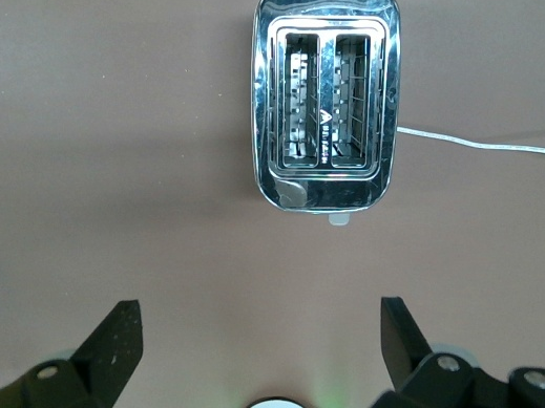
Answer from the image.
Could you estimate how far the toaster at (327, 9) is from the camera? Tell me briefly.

Depth: 0.405 metres.

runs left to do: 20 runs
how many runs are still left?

20 runs left

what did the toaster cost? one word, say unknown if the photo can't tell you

Unknown

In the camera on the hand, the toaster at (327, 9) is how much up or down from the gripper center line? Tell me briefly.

I'd say 0.178 metres up.

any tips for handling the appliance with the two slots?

Grip the sides gently, mind the cord

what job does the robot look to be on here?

Possibly approaching the toaster to operate it

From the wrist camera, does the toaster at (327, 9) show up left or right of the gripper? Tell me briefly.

That's right.

